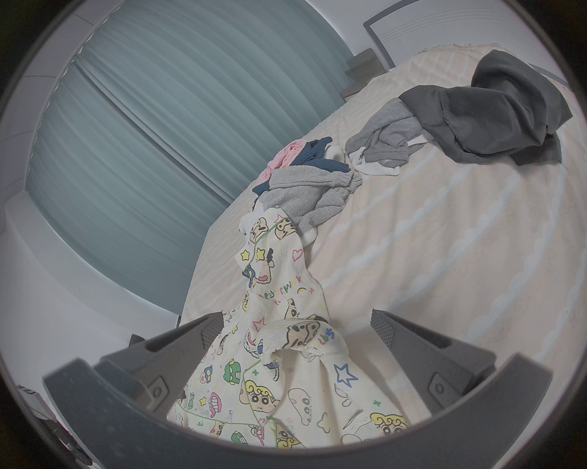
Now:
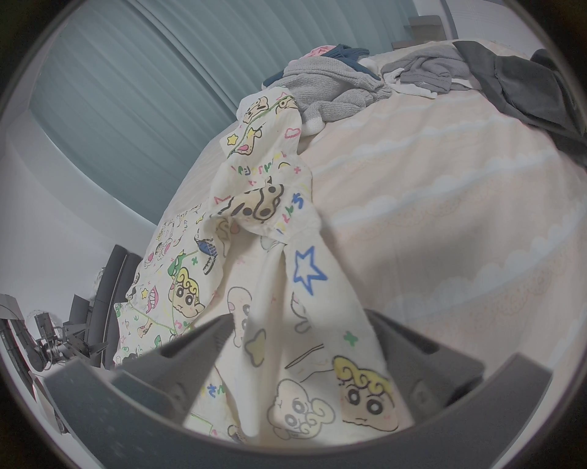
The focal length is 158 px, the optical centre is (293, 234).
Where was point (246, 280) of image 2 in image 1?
[299, 382]
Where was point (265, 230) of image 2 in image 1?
[305, 348]
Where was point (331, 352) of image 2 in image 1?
[368, 412]
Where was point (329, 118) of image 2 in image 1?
[318, 222]
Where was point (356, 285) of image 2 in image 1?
[372, 372]
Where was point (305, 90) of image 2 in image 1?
[293, 204]
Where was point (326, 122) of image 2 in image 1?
[316, 226]
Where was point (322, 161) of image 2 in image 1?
[326, 275]
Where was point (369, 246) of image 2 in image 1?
[375, 345]
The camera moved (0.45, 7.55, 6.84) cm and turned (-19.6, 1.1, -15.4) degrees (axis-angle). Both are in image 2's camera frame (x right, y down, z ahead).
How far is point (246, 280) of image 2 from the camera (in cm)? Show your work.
In image 1: (299, 382)
Lens distortion: too large to triangulate
Depth ≈ 13.8 cm
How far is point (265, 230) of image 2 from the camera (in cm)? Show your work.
In image 1: (305, 348)
Lens distortion: too large to triangulate
Depth ≈ 12.4 cm
